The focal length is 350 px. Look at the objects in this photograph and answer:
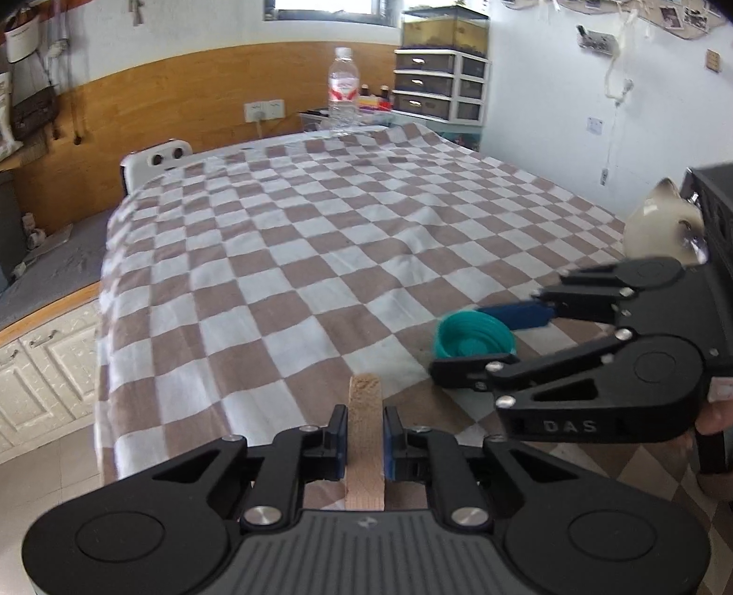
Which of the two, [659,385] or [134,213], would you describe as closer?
[659,385]

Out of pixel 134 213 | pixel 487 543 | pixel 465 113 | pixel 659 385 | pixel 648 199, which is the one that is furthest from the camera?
pixel 465 113

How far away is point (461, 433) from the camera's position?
163 mm

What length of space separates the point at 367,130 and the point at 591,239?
0.503 metres

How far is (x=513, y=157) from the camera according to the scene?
117.8 cm

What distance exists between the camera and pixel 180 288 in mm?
263

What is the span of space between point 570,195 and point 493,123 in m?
0.879

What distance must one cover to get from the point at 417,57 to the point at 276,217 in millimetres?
1141

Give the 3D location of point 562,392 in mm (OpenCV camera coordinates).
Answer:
(76, 35, 116)

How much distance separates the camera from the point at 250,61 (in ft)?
3.690

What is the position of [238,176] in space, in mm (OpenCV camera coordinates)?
(-200, -194, 505)

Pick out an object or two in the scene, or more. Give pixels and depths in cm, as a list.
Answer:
- brown-and-white checked cloth (320, 253): 30.8 cm

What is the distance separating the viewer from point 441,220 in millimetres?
375

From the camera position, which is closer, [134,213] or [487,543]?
[487,543]

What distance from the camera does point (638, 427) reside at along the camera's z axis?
88 millimetres

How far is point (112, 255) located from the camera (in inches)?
13.46

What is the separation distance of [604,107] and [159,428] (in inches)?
49.76

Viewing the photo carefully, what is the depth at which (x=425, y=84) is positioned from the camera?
112.9 cm
